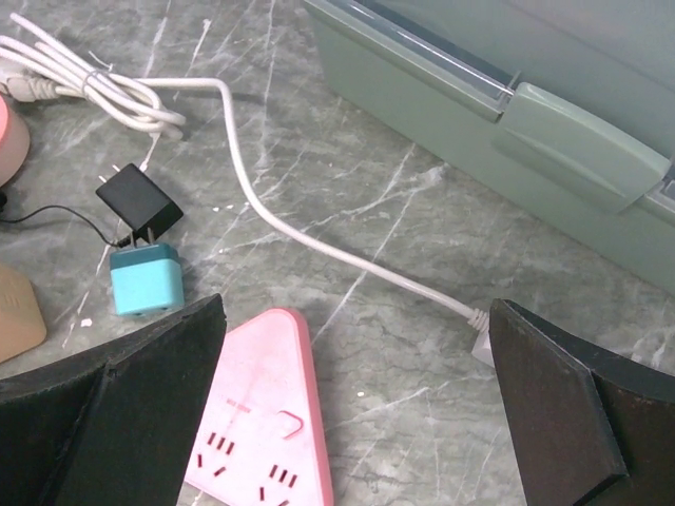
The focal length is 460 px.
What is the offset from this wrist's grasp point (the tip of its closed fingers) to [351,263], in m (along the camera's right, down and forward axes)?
(0.004, -0.011, 0.183)

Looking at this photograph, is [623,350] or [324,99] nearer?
[623,350]

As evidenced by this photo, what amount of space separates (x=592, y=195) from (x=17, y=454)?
0.943ft

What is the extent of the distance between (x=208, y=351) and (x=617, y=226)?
0.889 ft

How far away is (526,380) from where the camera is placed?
4.26 inches

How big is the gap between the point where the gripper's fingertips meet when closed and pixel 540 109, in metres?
0.163

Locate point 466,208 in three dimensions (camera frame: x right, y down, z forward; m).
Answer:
(0.104, -0.036, 0.361)

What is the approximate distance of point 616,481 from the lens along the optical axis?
6.9cm

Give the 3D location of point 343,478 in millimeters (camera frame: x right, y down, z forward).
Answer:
(4, 147, 299)

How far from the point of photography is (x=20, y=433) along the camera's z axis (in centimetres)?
6.9

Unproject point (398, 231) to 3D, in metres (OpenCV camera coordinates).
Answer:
(0.048, -0.017, 0.357)

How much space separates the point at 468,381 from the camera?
317 millimetres

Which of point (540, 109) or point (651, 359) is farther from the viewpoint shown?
point (651, 359)

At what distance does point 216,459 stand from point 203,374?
16.6cm

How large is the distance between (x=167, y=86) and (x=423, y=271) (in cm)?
25.1

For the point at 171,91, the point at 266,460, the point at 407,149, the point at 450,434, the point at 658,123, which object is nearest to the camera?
the point at 658,123

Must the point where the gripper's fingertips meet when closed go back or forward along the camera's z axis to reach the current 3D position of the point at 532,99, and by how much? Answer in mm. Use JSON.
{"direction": "forward", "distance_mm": 85}

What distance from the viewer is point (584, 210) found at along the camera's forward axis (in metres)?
0.296

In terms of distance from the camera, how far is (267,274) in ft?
1.144

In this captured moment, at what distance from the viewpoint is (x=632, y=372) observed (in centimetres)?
8.0

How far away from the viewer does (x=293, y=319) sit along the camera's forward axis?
0.285 meters

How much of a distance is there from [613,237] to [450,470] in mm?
194

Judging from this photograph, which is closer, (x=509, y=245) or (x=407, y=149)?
(x=509, y=245)

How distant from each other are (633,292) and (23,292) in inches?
17.33

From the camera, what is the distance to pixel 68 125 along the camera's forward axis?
1.309 ft

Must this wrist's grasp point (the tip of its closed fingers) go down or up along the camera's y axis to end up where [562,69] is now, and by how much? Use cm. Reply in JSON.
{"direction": "up", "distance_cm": 11.9}

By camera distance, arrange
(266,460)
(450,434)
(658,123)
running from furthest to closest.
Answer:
(450,434)
(266,460)
(658,123)
